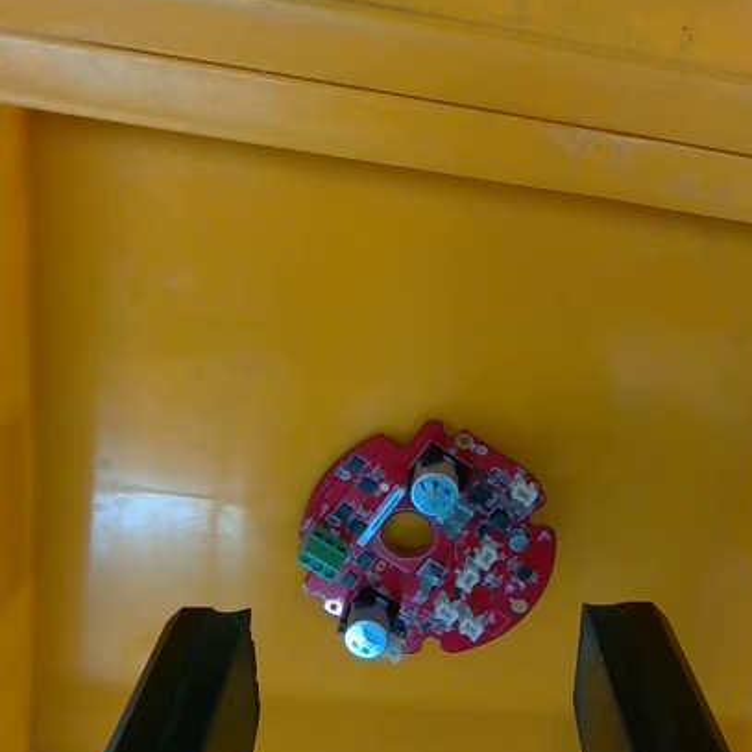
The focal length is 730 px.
Planning a pinch grasp on the green connector near column 318, row 551: how wide is it in millimetres? Digits only.
Answer: 17
For a 38 mm opening, is the circuit board near column 479, row 568 narrow enough?
Answer: no
